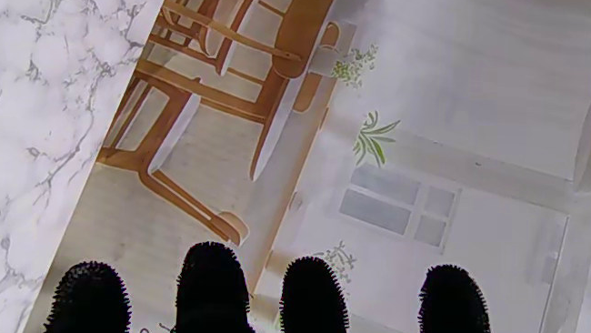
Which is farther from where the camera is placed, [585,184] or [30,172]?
[585,184]

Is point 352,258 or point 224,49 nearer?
point 352,258

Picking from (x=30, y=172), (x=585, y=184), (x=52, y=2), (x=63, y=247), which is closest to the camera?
(x=52, y=2)

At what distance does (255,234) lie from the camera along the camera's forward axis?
0.661 metres

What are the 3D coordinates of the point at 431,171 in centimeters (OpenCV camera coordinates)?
(19.2, 0.7, 68.3)

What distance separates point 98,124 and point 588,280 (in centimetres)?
60.1

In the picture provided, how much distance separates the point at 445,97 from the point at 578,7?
26.3cm

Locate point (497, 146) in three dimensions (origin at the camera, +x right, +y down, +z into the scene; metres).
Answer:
(0.286, -0.029, 0.678)

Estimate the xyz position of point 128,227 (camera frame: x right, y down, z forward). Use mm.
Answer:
(-200, 75, 624)

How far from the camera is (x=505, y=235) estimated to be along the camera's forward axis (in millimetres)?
642

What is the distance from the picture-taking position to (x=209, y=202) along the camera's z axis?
0.662 meters

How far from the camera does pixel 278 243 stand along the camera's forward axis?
66.2cm

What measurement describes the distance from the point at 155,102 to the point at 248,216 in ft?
0.634

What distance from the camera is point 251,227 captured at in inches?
26.14

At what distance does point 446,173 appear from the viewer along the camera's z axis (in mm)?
679

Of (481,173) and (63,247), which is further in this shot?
(481,173)

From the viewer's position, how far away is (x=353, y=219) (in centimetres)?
67.3

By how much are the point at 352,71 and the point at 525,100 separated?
9.98 inches

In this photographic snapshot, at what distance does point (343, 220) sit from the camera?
0.673 m

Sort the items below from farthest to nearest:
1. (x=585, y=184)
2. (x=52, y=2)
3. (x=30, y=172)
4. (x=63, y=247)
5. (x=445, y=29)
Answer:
(x=445, y=29) > (x=585, y=184) > (x=63, y=247) > (x=30, y=172) > (x=52, y=2)

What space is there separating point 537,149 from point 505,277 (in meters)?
0.184

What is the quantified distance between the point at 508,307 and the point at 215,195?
40.8cm

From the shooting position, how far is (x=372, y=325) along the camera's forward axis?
2.070 ft
